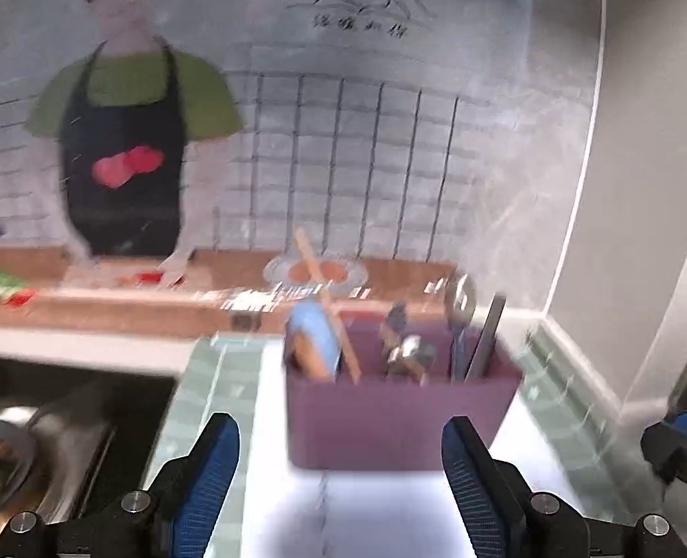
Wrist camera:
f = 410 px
spatial distance the point at (430, 516) to the point at (316, 40) (mm) = 450
the point at (51, 182) depth estimate (mm) = 389
front-most of the point at (537, 75), the point at (686, 334) = point at (686, 334)
range the point at (686, 334) to the point at (51, 182) (mm) = 731
depth to the point at (380, 348) (mm) = 351
the point at (350, 108) depth (mm) = 395
